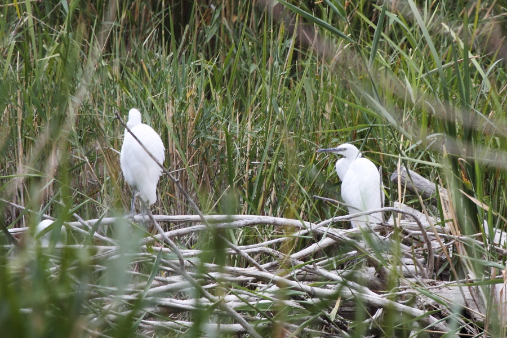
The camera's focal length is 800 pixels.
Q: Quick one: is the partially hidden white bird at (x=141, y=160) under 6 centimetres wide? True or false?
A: false
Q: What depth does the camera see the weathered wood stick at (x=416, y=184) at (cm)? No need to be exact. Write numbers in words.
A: two hundred thirty-six centimetres
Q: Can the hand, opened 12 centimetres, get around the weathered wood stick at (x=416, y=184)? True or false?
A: true
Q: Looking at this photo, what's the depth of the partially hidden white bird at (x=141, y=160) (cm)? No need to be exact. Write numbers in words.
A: two hundred sixty centimetres
